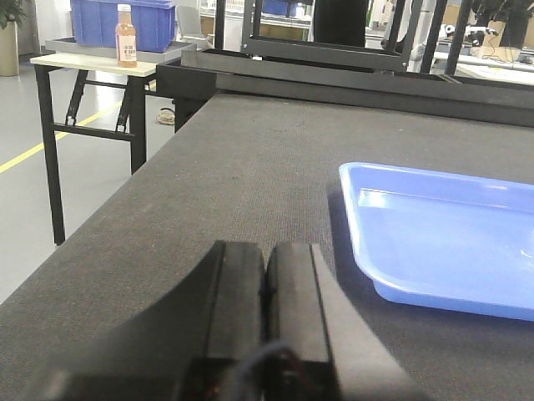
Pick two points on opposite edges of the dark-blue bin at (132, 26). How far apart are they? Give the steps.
Actual size ≈ 34.4 cm
Endpoints: (73, 26), (174, 26)
Size in pixels = 174 - 73 = 101 px
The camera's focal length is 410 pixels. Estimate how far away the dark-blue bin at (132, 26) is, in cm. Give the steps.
Distance from the camera = focal length * actual size / size in pixels = 410 * 34.4 / 101 = 139.6 cm
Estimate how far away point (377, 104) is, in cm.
97.0
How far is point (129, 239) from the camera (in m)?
0.393
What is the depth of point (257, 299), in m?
0.086
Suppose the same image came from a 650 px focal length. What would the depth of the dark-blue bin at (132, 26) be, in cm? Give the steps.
Distance from the camera = focal length * actual size / size in pixels = 650 * 34.4 / 101 = 221.4 cm
